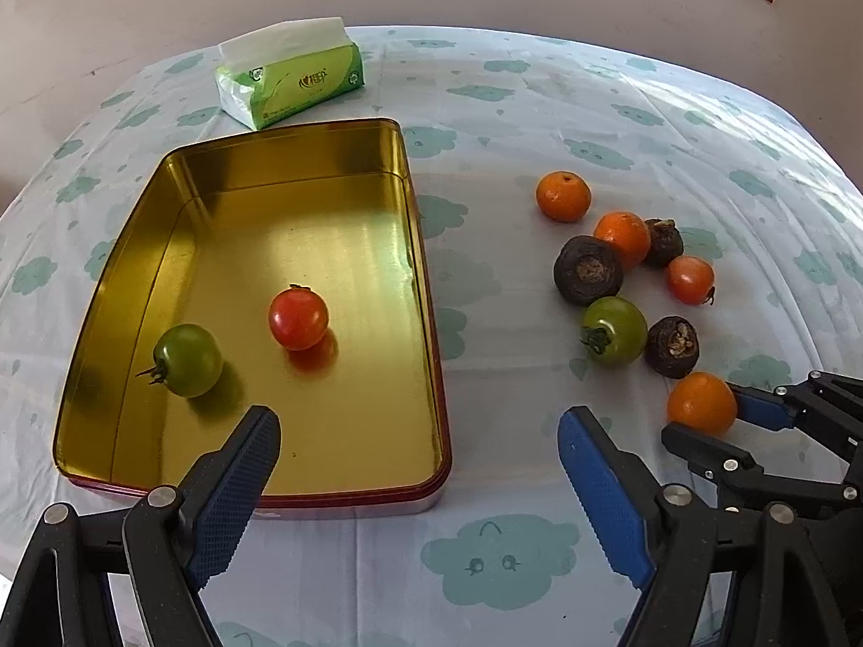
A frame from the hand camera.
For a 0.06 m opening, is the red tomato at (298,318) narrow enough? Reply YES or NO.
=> YES
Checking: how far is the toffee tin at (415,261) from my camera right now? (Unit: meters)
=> 0.191 m
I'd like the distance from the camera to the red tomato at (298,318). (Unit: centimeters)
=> 19.4 cm
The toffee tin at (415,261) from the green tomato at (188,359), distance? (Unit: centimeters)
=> 11.9 cm
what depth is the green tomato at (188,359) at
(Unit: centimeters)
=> 17.3 cm
